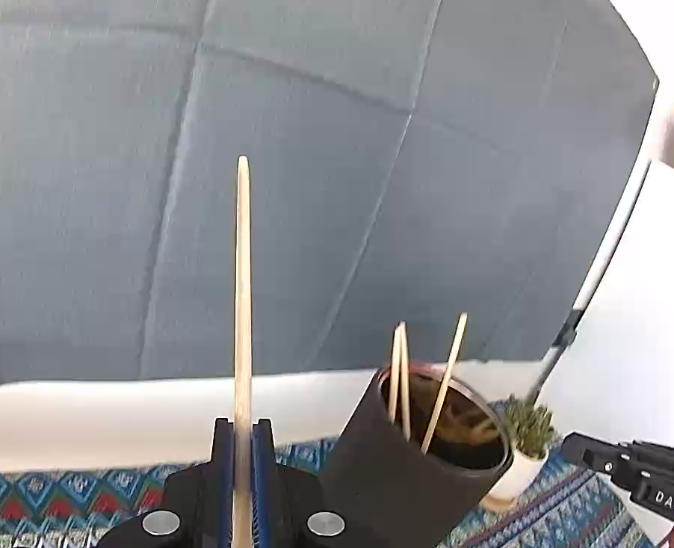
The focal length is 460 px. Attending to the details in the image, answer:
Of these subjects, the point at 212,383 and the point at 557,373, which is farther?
the point at 557,373

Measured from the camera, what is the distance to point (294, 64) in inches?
13.09

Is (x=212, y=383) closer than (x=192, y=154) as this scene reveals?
No

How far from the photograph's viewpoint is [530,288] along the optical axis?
0.703 metres

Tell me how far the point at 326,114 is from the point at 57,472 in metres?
0.362

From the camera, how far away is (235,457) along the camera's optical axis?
4.37 inches

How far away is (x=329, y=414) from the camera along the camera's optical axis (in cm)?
51.5

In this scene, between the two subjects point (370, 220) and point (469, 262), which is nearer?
point (370, 220)

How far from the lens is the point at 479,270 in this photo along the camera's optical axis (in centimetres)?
59.2

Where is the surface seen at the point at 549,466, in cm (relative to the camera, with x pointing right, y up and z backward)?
(31.5, -25.5, -56.5)

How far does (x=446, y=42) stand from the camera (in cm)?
39.7

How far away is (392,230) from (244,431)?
0.375 metres

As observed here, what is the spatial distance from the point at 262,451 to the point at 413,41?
1.263 ft

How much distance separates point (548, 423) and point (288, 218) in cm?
34.7

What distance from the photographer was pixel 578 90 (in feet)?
1.773

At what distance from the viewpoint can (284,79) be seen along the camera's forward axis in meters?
0.334

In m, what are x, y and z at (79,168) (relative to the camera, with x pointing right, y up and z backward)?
(-0.177, 0.079, -0.283)

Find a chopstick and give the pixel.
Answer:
(241, 311)
